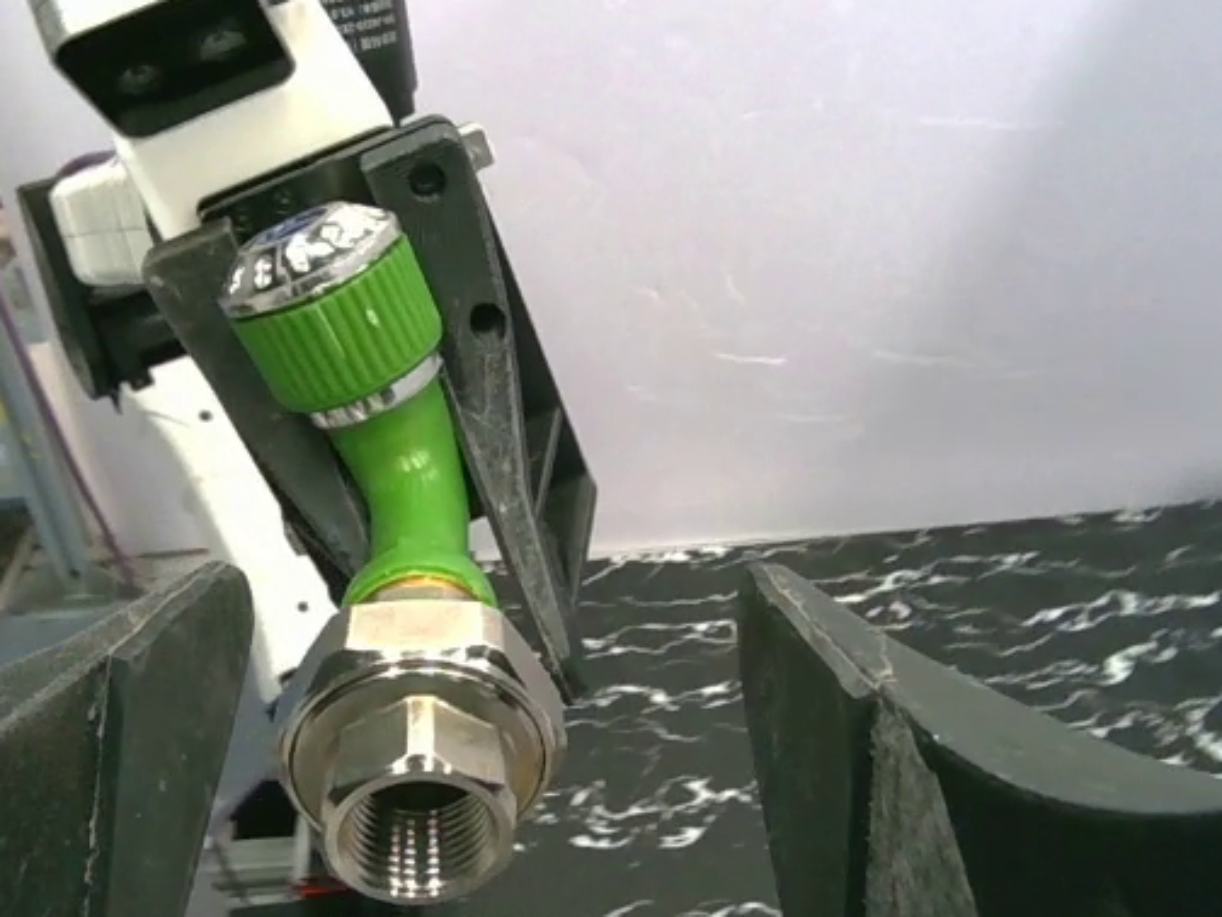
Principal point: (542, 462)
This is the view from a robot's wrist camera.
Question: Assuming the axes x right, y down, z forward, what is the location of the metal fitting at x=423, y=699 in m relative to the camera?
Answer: [-0.016, 0.032, 0.142]

